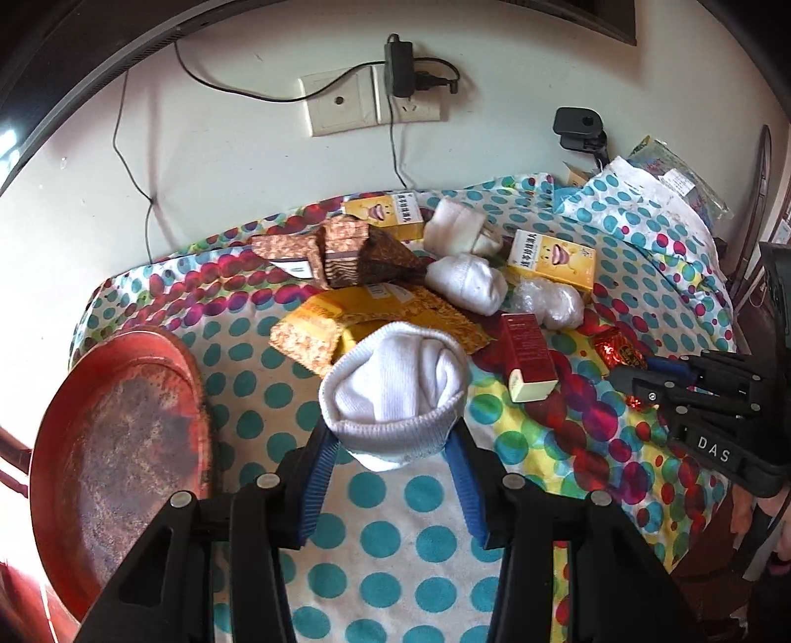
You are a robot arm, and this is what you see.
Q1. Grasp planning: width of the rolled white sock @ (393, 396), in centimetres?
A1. I'd put it at 5.6 centimetres.

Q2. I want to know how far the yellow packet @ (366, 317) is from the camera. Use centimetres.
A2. It's about 20.2 centimetres away.

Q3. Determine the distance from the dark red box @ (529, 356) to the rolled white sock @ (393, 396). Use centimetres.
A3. It comes to 13.6 centimetres.

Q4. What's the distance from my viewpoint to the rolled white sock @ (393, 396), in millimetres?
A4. Looks like 101 millimetres.

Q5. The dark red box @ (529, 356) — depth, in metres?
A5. 0.196 metres from the camera.

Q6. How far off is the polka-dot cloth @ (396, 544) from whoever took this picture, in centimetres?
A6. Depth: 15.5 centimetres.

